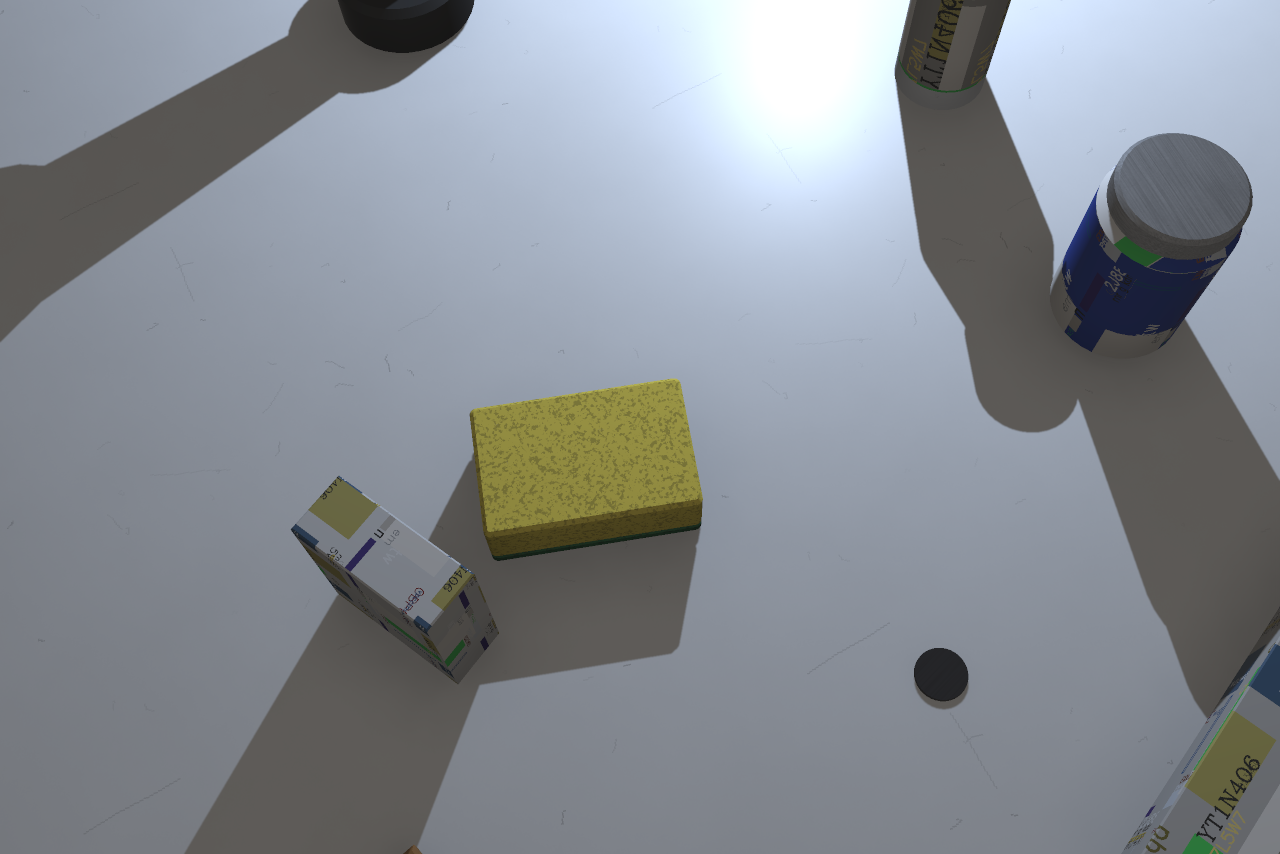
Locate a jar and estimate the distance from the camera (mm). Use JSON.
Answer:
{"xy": [1150, 244], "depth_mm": 582}

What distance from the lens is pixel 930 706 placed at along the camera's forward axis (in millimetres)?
599

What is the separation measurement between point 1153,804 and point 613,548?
0.264 metres

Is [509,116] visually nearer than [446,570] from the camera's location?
No

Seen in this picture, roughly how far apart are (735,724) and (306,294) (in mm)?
313

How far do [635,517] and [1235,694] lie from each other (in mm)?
272

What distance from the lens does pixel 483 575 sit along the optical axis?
0.629 metres

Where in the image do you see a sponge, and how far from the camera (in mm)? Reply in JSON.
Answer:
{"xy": [585, 469], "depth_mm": 612}

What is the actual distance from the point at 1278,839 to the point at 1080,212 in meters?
0.329

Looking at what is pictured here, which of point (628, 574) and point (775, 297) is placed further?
point (775, 297)

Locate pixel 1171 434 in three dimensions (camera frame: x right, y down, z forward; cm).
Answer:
(26.1, 0.4, 65.2)

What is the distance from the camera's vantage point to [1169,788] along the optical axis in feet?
1.866

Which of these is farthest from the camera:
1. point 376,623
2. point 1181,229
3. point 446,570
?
point 376,623

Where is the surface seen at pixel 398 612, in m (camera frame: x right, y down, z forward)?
(-0.097, 0.075, 0.537)

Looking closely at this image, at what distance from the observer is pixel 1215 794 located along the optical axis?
0.544m

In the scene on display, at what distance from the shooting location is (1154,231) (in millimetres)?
576

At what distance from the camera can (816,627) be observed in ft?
2.017

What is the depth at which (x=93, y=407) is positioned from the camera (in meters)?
0.670

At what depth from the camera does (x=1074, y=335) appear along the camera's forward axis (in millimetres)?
664
